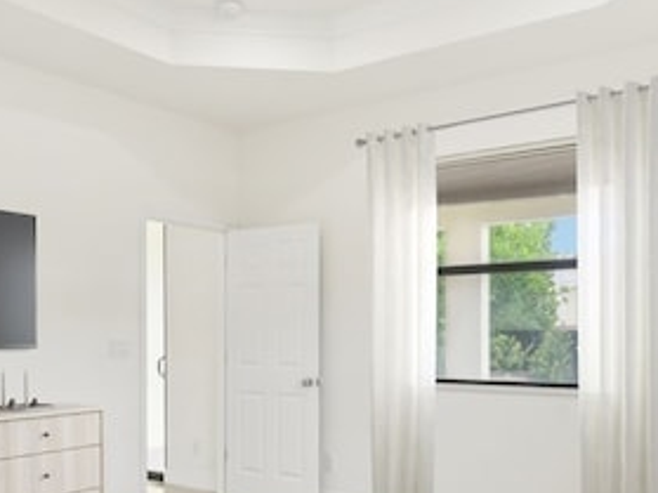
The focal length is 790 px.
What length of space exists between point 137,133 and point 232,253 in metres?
1.07

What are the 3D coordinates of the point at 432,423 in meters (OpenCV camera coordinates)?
(0.62, 1.06, 4.61)

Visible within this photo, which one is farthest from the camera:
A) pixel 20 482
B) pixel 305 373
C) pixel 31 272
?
pixel 305 373

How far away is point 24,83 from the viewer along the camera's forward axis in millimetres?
4510

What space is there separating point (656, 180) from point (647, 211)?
163 millimetres

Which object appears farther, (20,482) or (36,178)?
(36,178)

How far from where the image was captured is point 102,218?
4859mm

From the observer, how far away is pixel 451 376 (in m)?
5.00

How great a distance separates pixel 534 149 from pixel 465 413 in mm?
1622

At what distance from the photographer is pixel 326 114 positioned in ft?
17.9

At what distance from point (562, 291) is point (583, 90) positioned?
3.69 ft

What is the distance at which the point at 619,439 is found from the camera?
393 cm

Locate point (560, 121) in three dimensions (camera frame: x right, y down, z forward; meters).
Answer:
(1.28, -0.67, 4.49)

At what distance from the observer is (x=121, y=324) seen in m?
4.88

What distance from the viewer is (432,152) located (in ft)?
15.7

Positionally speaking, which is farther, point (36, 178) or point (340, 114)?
point (340, 114)

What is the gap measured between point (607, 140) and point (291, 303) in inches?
89.1

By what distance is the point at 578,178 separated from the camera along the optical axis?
13.7 feet

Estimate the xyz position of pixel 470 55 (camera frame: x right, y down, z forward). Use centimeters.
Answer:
(76, -101, 442)

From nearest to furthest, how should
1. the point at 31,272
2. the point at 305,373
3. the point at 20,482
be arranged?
the point at 20,482, the point at 31,272, the point at 305,373

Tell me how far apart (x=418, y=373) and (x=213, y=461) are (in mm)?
2122

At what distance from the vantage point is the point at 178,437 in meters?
6.16
